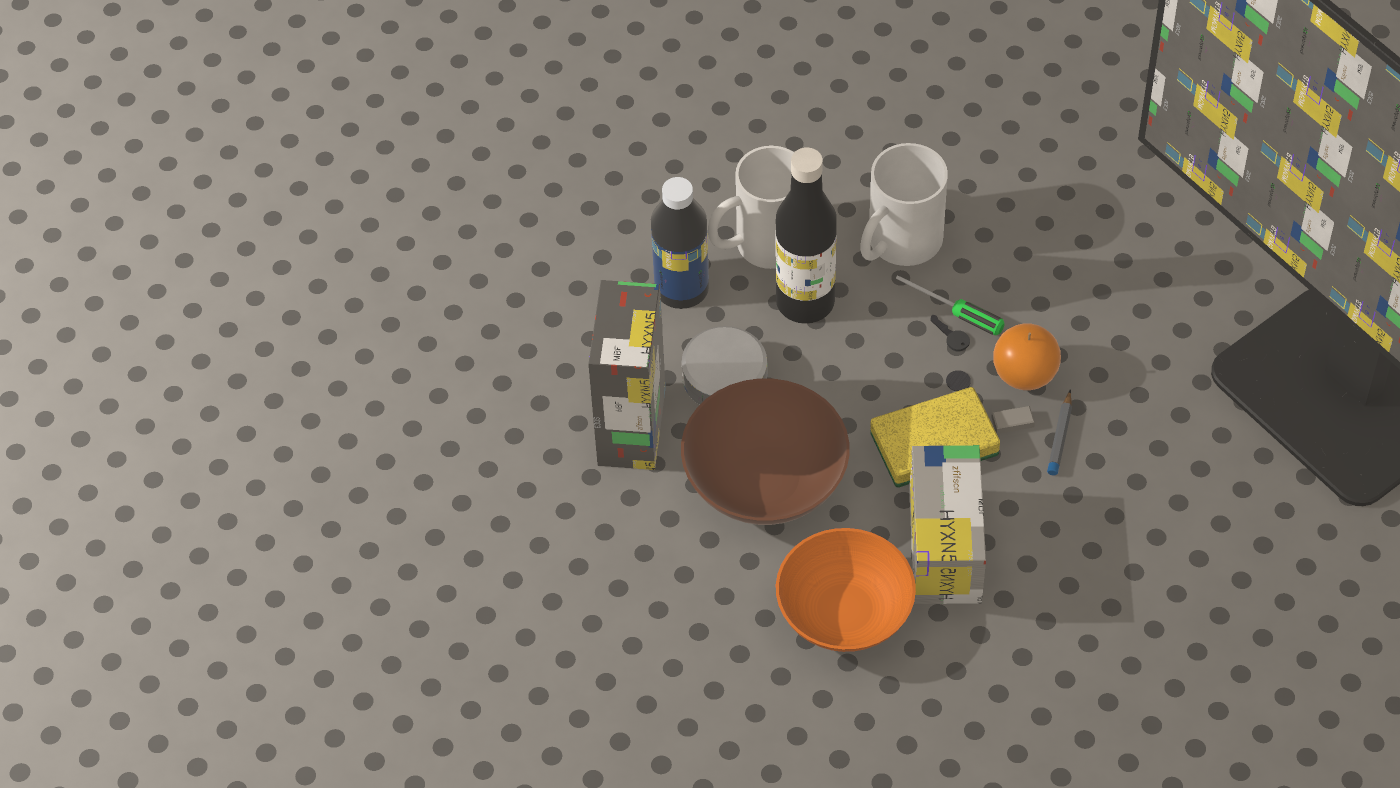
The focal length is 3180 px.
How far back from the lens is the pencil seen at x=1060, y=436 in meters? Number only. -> 3.13
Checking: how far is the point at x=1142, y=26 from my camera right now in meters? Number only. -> 3.43
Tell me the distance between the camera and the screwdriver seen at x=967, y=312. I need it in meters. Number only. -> 3.21
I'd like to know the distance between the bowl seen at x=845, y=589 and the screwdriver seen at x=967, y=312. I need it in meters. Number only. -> 0.34
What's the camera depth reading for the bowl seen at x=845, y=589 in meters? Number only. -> 3.05
